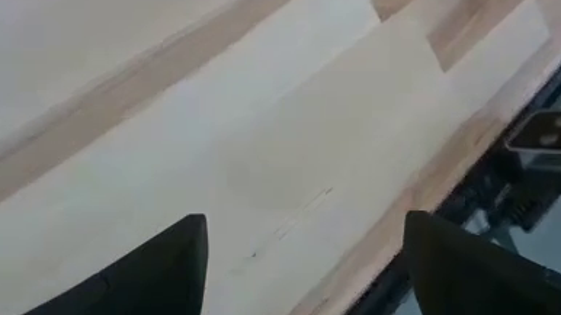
> Give the depth of point [388, 22] relative to the camera.
Around 10 inches.
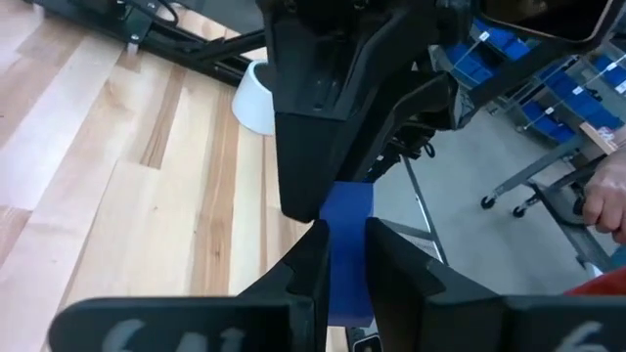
> Give the depth of point [279, 100] relative to the camera.
Around 4 inches.
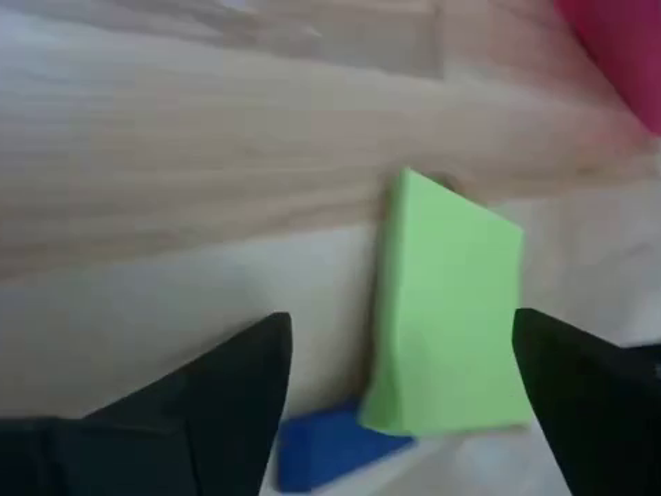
> Give the depth of point [225, 208] relative to the camera.
Around 4 inches.
